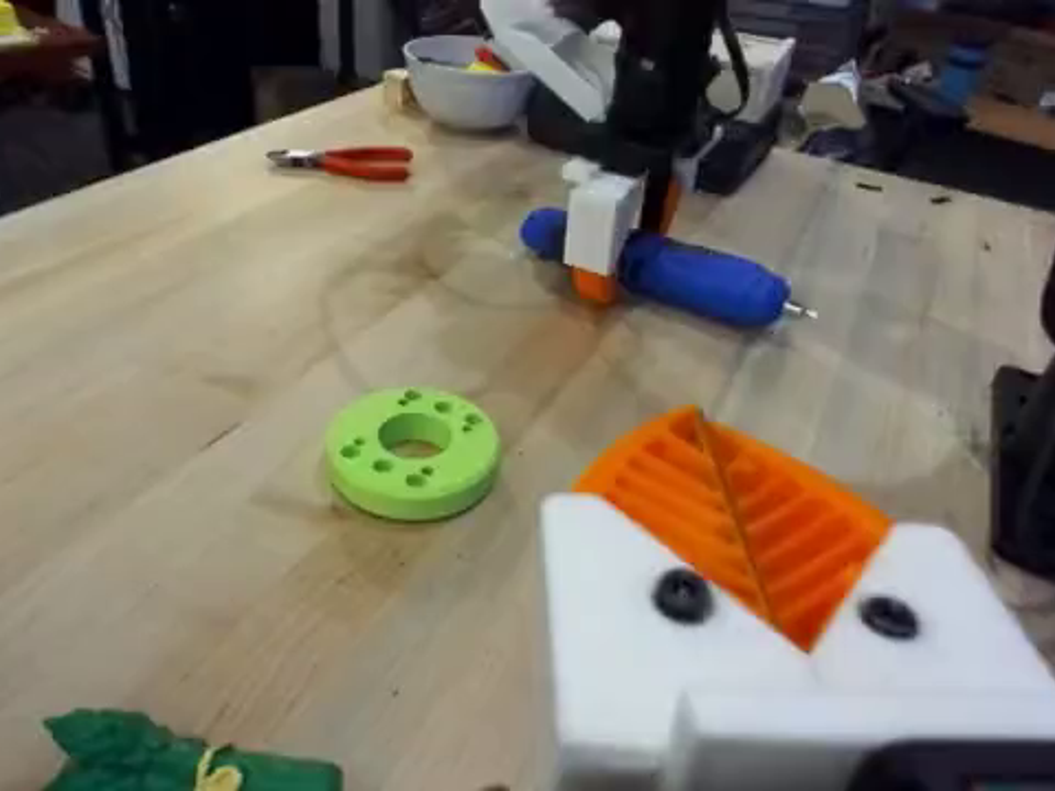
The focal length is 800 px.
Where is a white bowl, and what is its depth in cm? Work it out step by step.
Pixel: (460, 82)
Edge pixels: (409, 83), (528, 83)
Apparent size = 528 - 409 = 119 px
Real size ~ 12.5 cm
Depth = focal length * real size / apparent size = 800 * 12.5 / 119 = 84.0 cm
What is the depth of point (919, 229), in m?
0.76
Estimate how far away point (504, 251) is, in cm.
64.2
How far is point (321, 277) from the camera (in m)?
0.58
